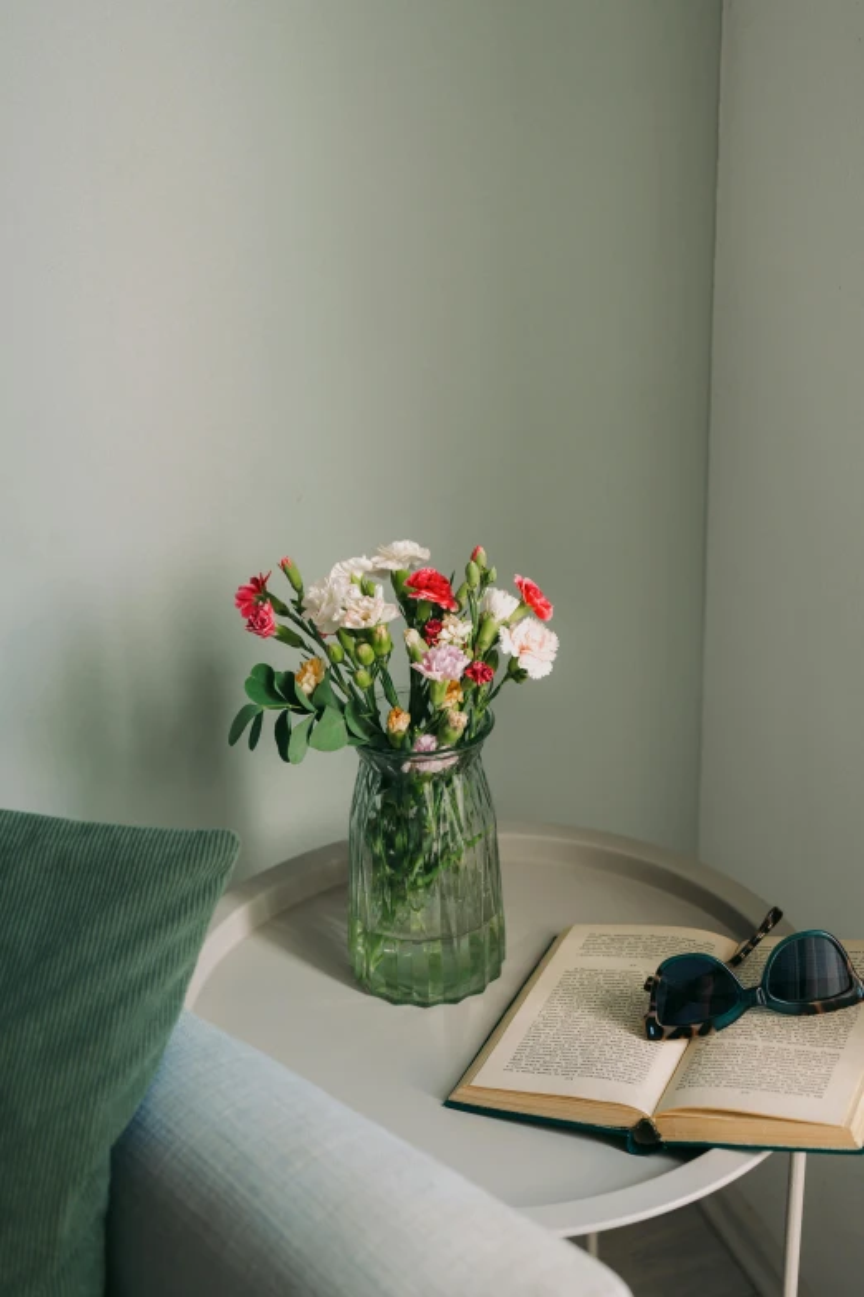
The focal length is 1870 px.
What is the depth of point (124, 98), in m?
1.27
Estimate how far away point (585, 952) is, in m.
1.27
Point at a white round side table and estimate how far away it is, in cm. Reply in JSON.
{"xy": [436, 1044], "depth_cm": 120.8}
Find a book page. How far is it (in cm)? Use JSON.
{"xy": [593, 1019], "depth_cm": 119.0}
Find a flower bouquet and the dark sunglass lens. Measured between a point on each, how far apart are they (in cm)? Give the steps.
Flower bouquet: pixel (404, 746), depth: about 119.6 cm
Dark sunglass lens: pixel (808, 971), depth: about 116.7 cm
Offset across the image: about 28.9 cm
Depth offset = 119.6 - 116.7 = 2.9 cm
Straight-line distance = sqrt(offset across the image^2 + depth offset^2) = sqrt(28.9^2 + 2.9^2) = 29.0 cm
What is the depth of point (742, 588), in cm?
154.0
